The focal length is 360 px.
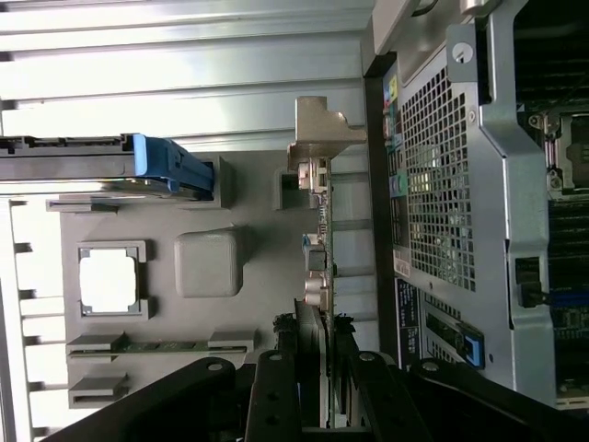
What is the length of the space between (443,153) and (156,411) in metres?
0.174

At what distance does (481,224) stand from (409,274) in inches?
4.30

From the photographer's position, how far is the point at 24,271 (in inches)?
12.05

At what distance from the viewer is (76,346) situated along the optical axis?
10.90 inches

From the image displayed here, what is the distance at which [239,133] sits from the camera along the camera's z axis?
0.304 meters

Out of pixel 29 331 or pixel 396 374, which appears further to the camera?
pixel 29 331

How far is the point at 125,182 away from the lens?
0.504 feet

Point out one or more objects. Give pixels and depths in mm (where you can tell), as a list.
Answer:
- blue rail (170, 166): 160 mm
- holder tray (262, 305): 303 mm
- gpu (317, 231)

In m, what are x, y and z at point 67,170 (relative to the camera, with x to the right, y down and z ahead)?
(-0.094, -0.023, 0.150)

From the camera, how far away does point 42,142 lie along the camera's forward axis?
0.149m

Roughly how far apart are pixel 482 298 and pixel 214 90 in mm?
253

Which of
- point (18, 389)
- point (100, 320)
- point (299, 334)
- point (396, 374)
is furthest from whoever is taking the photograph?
point (18, 389)

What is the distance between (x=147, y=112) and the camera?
0.996 feet

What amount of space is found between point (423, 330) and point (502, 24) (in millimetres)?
217

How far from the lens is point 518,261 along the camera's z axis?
14.0cm

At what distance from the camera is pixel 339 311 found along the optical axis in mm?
310

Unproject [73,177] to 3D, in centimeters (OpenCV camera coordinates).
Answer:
(-9.2, -2.0, 15.0)

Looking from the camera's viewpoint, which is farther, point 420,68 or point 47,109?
point 47,109
